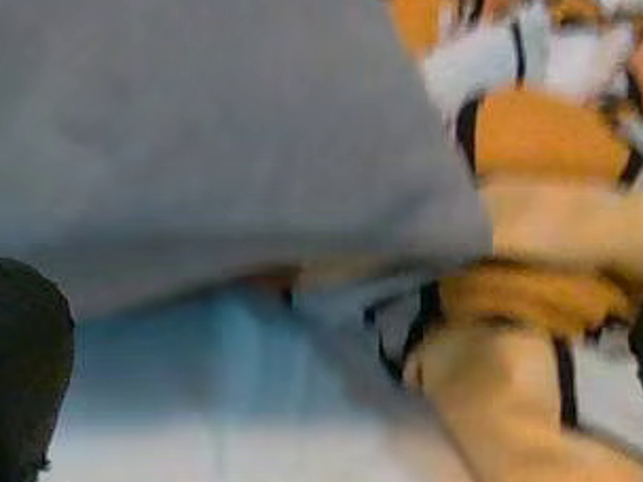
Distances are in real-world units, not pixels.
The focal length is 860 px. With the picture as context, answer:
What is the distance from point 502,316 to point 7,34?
0.493ft

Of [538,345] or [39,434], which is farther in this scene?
[538,345]

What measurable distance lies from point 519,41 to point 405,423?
19.2 centimetres

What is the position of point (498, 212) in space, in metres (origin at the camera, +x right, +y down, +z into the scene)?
(0.052, -0.008, 0.258)

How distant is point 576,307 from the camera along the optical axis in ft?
0.809

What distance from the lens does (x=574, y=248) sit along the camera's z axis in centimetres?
25.2

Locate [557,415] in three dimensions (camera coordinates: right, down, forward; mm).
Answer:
(63, 47, 232)

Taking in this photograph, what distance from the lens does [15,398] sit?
78 millimetres

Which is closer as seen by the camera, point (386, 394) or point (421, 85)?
point (421, 85)

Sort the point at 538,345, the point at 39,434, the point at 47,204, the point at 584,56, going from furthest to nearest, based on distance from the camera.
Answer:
the point at 584,56 → the point at 538,345 → the point at 47,204 → the point at 39,434

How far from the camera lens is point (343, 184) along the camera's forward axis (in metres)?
0.201

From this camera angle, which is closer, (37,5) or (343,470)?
(37,5)

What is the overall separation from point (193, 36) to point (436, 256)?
0.078 metres

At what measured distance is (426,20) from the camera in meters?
0.394

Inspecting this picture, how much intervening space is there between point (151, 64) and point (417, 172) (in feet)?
0.219

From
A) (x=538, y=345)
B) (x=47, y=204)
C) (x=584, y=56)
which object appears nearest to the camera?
(x=47, y=204)

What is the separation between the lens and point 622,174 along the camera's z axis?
0.270 m

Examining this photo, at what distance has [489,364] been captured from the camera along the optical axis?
0.792ft

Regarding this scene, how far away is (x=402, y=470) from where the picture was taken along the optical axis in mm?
251

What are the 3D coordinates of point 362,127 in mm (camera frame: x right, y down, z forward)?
(10, -27, 205)

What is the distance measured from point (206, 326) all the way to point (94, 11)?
0.404ft

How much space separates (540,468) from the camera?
0.228 m
